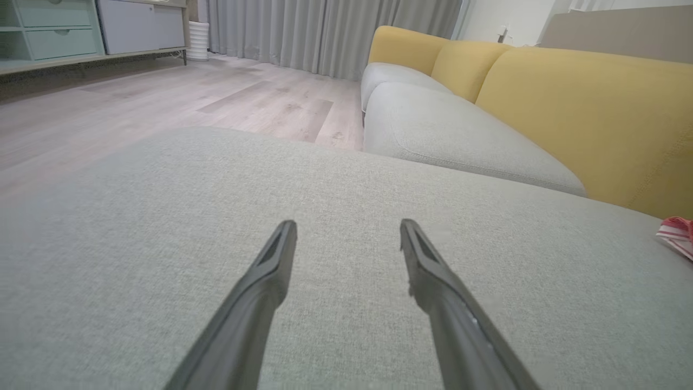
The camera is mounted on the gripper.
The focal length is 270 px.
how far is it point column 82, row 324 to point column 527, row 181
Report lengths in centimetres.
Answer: 80.9 centimetres.
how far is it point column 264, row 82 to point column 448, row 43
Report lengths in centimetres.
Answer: 174.7 centimetres.
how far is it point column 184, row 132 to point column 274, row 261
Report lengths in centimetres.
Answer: 43.7 centimetres.
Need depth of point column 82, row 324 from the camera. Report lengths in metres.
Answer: 0.159 metres.
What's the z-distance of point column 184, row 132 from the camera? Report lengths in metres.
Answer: 0.421 metres.
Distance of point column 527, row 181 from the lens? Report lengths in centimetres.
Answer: 65.5 centimetres.
